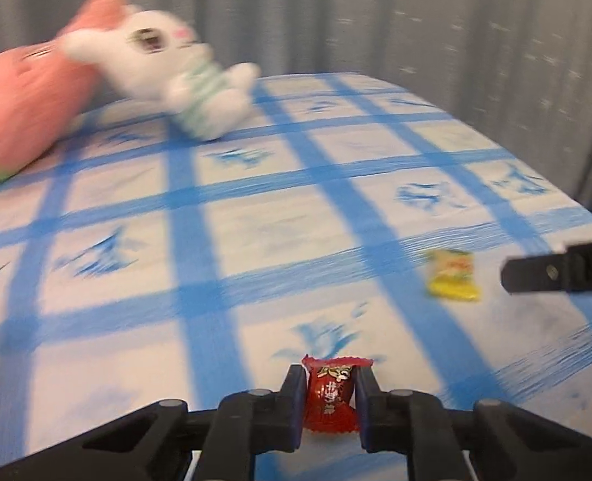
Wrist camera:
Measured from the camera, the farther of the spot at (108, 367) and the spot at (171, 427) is the spot at (108, 367).
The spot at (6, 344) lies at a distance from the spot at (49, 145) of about 27.8 centimetres.
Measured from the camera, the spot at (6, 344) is 19.1 centimetres away.
